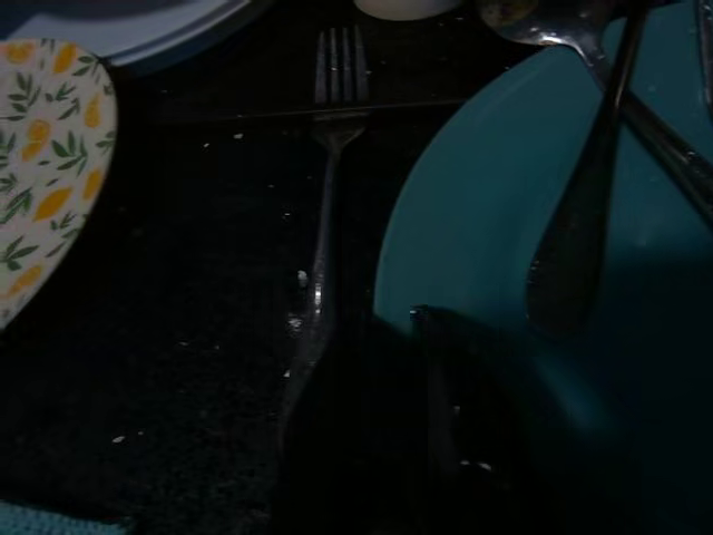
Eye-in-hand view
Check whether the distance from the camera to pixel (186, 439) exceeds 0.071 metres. yes
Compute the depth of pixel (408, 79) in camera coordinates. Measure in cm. 18.3 centimetres
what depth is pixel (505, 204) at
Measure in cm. 12.8 centimetres
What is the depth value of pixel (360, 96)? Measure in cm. 18.2 centimetres
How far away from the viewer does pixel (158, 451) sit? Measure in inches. 5.3 inches
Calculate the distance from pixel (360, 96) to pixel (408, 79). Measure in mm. 20 millimetres
